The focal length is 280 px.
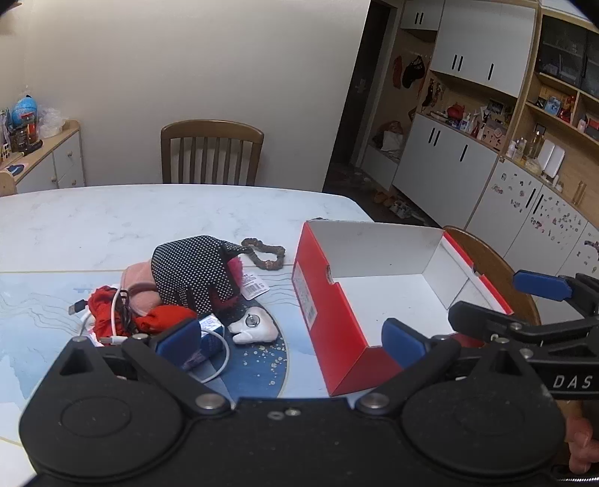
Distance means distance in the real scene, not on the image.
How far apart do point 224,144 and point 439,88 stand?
2.091 meters

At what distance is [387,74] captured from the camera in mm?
2360

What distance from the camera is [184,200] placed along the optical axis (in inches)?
21.66

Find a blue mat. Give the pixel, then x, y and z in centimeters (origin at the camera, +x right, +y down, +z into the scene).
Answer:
[262, 360], at (-3.9, 12.3, 31.2)

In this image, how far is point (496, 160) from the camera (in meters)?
1.450

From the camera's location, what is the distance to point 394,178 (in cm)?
248.7

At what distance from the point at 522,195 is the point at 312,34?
1.517 meters

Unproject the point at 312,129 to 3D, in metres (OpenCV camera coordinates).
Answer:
(0.080, -0.604, 1.248)

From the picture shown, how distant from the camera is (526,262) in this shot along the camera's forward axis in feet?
4.271

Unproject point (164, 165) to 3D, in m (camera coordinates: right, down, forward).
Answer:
(-0.558, -0.381, 1.054)

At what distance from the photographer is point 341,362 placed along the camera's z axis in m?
0.268

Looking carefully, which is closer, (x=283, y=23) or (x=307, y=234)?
(x=307, y=234)

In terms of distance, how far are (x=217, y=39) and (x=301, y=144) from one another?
64.7cm

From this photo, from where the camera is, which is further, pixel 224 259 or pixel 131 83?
pixel 131 83

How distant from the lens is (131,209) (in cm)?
49.3

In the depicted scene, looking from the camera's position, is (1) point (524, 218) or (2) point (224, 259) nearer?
(2) point (224, 259)

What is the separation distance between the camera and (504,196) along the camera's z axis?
1.435m

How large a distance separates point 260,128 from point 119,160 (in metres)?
0.668
